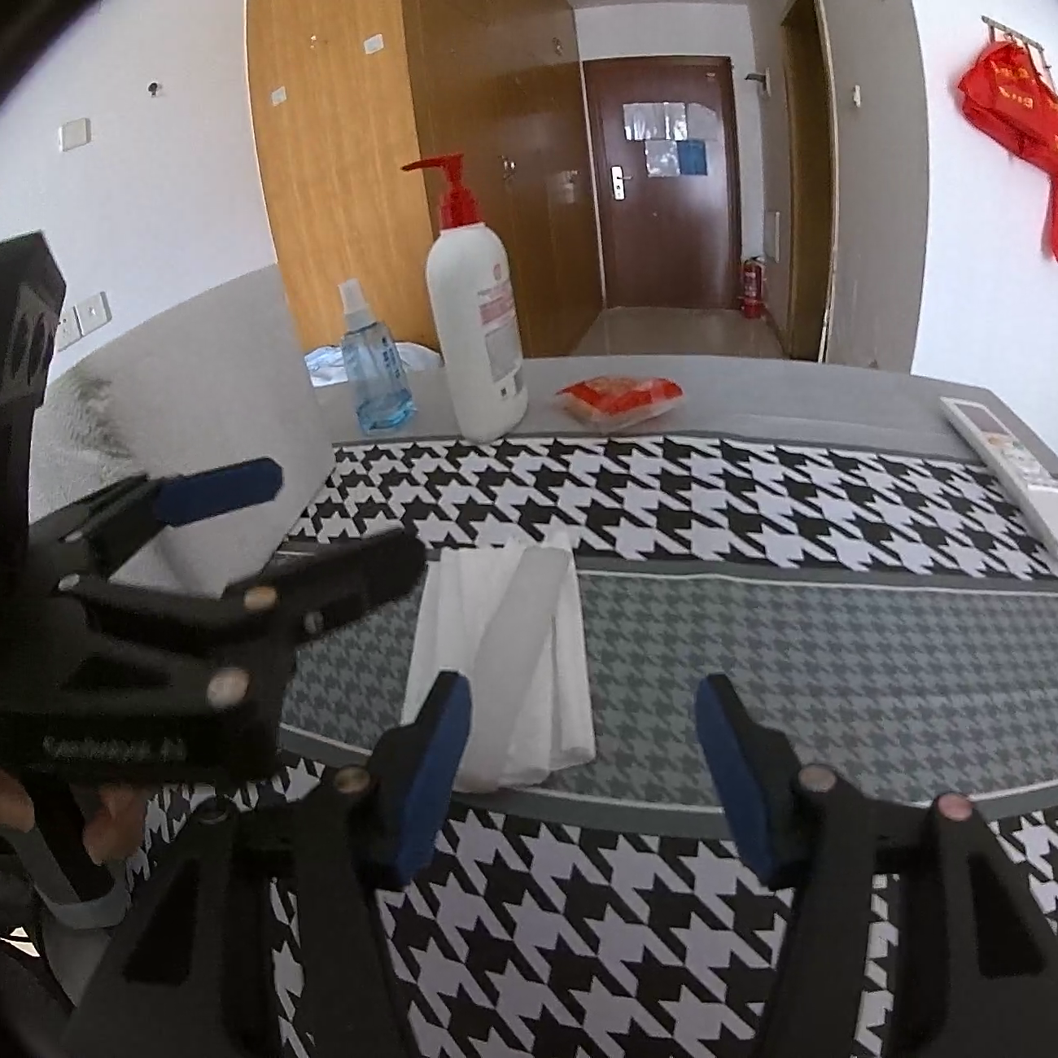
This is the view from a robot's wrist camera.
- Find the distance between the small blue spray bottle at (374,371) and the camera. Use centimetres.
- Looks like 34.5 cm.
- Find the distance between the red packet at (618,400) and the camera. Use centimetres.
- Looks like 31.3 cm.
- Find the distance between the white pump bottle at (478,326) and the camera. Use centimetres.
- Looks like 28.3 cm.
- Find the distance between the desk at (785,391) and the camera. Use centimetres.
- Looks like 36.0 cm.
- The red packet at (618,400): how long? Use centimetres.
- Best guess, 8.3 cm.
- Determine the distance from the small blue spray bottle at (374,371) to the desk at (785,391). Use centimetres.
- They're about 32.4 cm apart.
